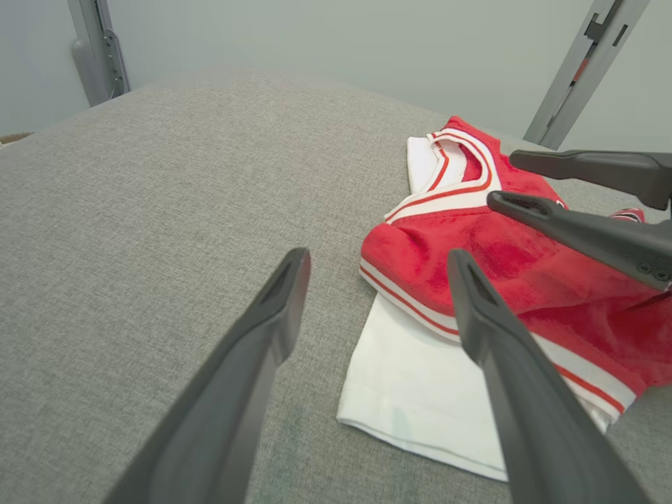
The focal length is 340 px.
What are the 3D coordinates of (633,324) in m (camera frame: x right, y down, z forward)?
(0.165, 0.041, 0.172)

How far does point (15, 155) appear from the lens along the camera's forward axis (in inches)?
10.37

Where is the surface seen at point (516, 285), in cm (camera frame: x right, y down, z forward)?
(9.7, 1.8, 17.4)

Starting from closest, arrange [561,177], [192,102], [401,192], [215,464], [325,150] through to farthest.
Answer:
[215,464]
[561,177]
[401,192]
[325,150]
[192,102]

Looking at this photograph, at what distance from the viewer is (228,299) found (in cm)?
19.0

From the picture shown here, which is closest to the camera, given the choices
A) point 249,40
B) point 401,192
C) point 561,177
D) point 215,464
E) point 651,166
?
point 215,464

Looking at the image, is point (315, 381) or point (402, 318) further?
point (402, 318)

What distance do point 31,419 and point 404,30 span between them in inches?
28.37

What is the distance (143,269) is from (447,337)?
0.565 ft

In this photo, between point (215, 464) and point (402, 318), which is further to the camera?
point (402, 318)

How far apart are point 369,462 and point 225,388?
112 millimetres

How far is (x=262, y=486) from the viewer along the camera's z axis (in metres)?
0.14

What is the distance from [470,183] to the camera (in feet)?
0.76

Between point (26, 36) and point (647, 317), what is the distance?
0.95m

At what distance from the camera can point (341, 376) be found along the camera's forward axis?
6.67 inches

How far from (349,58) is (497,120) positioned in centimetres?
32.9

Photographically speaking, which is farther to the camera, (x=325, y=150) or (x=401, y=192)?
(x=325, y=150)

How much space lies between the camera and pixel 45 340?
17.2cm

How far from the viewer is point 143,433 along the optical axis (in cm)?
15.2

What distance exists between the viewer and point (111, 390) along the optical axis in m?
0.16

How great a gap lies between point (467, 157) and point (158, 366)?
25.4 cm

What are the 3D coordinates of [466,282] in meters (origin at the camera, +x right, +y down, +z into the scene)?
(0.033, 0.008, 0.084)

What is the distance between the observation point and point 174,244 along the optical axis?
8.29 inches
